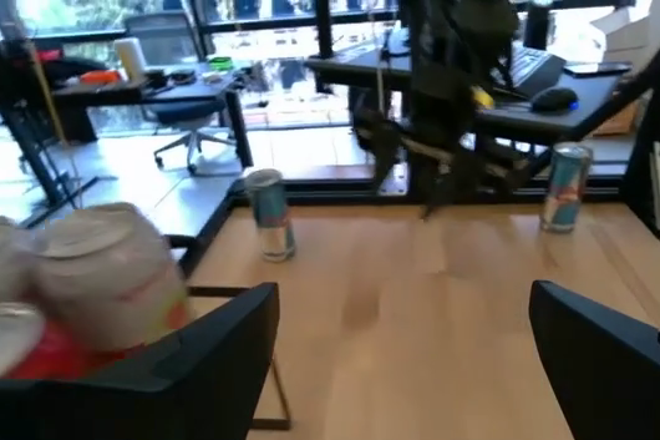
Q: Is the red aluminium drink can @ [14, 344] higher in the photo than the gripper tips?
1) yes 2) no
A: 2
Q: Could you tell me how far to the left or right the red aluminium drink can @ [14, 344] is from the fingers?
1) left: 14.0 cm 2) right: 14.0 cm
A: 1
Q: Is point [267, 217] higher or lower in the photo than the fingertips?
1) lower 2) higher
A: 2
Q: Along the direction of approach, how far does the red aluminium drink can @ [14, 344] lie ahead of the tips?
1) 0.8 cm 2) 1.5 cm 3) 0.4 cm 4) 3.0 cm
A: 4
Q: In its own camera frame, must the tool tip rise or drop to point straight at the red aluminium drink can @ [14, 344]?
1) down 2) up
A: 1
